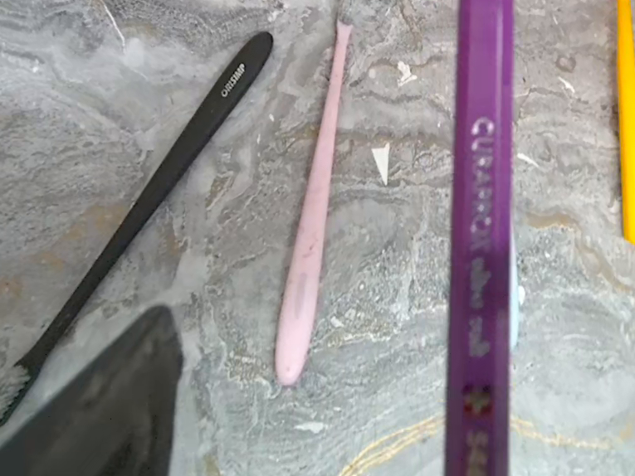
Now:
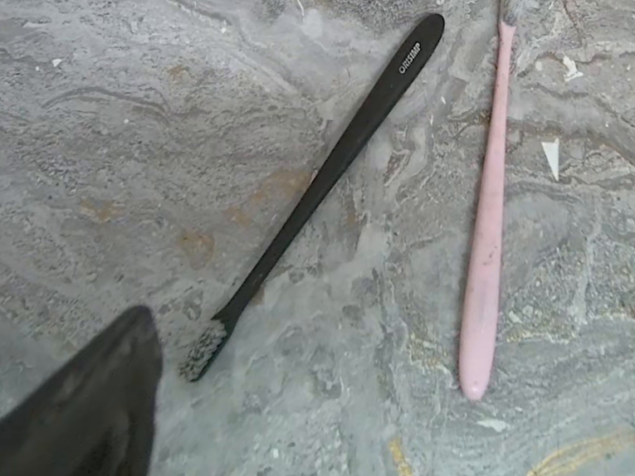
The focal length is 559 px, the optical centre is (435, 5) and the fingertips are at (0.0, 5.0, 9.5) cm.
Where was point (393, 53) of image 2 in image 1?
[218, 76]
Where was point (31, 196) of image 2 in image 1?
out of view
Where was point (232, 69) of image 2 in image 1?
[44, 109]
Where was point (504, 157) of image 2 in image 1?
[331, 164]
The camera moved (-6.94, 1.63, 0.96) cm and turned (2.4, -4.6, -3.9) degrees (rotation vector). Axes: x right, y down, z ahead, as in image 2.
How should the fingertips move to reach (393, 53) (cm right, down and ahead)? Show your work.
In image 1: (218, 76)
Lens distortion: small
Without the rotation = (218, 76) rotated by (-2.4, 4.6, 3.9) degrees = (262, 84)
Shift in x = 262 - 393 = -131 px
Pixels from centre = 262 - 435 = -173 px
Depth = (focal length * move right - pixels from centre * move ahead) / shift = (559 * (-6.94) - (-173) * 0.96) / (-131) = (-3879.46 - (-166.08)) / (-131) = -3713.38 / (-131) = 28.3 cm
Right of the camera = (x - centre x) * depth / focal length = (393 - 435) * 28.3 / 559 = -2.1 cm
Down from the camera = (y - centre y) * depth / focal length = (53 - 5) * 28.3 / 559 = 2.4 cm
Offset = (right, down, depth) - fingertips = (-2.1, 2.4, 28.3) - (0.0, 5.0, 9.5) = (-2.1, -2.6, 18.8) cm
Would closing now pinch that exact spot? no
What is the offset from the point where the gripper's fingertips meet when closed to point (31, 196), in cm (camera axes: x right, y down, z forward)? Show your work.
In image 1: out of view, so can't triangulate
Depth ≈ 22.6 cm
Right of the camera ≈ -16.4 cm
Down from the camera ≈ 7.2 cm
Offset = (right, down, depth) - fingertips = (-16.4, 7.2, 22.6) - (0.0, 5.0, 9.5) = (-16.4, 2.2, 13.1) cm
Would closing now pinch that exact spot? no
